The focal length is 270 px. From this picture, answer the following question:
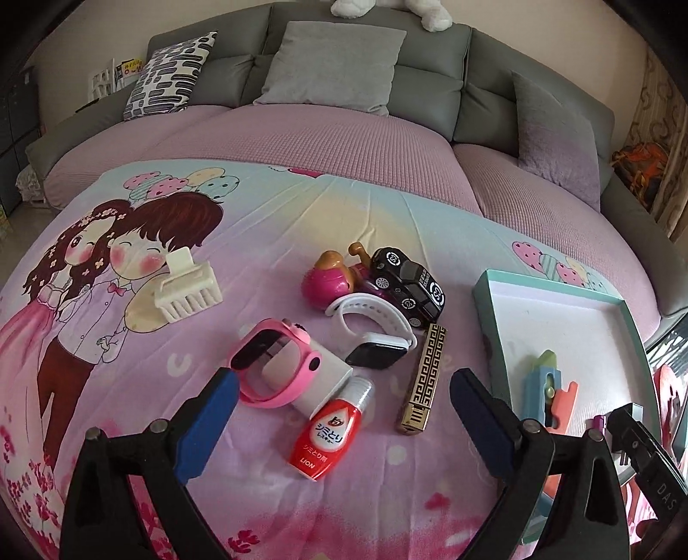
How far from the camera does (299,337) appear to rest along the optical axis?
5.64 inches

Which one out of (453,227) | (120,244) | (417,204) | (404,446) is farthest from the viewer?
(417,204)

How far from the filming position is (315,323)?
19.7 cm

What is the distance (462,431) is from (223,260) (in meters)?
0.242

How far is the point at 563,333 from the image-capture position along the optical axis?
0.210 metres

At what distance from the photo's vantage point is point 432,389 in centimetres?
15.5

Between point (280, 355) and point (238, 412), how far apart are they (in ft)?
0.160

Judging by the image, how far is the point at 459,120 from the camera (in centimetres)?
73.8

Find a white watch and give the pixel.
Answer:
[374, 332]

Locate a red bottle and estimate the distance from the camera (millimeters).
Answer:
[330, 431], 133 millimeters

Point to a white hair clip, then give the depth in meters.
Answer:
[185, 287], 0.169 meters

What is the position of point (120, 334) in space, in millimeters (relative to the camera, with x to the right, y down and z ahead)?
(-190, 43, 162)

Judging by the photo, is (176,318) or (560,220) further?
(560,220)

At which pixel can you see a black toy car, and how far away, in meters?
(407, 283), 0.186 meters

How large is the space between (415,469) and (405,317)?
0.116m

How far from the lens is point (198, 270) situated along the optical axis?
7.32 inches

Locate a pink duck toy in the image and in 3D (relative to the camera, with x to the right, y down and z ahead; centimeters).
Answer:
(329, 280), at (-1.0, 0.1, 18.3)

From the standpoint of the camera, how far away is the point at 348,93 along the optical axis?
2.048ft

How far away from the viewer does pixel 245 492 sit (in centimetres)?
11.1

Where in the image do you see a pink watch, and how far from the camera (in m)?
(275, 367), 0.151 m

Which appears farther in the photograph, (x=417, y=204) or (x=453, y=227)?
(x=417, y=204)

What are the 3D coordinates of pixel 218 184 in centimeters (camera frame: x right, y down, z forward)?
(-16.6, -12.9, 30.7)

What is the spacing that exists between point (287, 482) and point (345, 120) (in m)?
0.674
